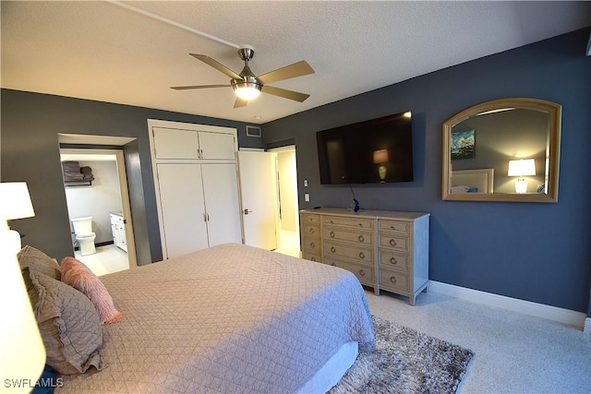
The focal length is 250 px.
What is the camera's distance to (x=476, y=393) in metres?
1.62

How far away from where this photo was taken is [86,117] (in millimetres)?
3047

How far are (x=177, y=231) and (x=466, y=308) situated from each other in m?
3.81

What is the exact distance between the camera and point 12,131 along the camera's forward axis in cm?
262

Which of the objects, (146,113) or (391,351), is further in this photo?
(146,113)

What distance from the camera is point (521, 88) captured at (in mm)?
2318

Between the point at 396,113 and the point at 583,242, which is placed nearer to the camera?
the point at 583,242

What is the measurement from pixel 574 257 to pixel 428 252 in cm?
117

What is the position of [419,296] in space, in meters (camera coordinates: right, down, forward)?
(1.44, 1.16, 2.90)

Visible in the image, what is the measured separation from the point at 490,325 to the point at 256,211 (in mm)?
3620

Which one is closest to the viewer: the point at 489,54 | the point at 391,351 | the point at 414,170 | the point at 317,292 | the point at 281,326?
the point at 281,326

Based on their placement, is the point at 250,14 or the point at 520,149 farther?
the point at 520,149

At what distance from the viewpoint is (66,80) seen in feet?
8.14

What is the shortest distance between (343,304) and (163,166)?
3.19 m

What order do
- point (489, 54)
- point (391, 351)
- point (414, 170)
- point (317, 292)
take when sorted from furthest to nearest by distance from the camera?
point (414, 170) > point (489, 54) > point (391, 351) > point (317, 292)

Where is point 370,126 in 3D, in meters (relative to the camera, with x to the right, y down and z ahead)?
(0.95, -0.89, 3.16)

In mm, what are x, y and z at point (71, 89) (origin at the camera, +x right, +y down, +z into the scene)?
(-2435, -1165, 2723)

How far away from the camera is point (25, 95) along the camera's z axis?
8.78ft

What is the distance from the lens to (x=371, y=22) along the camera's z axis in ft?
5.88

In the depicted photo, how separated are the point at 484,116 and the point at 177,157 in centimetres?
389

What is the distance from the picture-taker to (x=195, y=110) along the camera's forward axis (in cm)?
373

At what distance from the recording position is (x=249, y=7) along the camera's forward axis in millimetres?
1584

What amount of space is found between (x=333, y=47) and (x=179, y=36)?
3.97 feet
